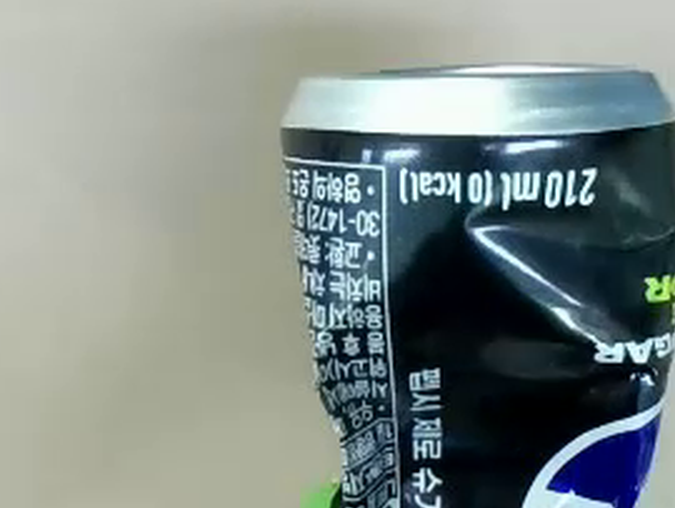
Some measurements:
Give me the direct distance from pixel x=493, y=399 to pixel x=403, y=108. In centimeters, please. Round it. 3 cm
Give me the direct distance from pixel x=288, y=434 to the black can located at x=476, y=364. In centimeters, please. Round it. 11 cm
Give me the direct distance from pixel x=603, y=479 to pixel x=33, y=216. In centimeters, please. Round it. 14 cm
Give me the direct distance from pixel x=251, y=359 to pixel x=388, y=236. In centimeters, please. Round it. 11 cm
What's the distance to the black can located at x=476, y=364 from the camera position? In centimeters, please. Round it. 10 cm
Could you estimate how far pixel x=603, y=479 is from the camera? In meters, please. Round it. 0.10 m
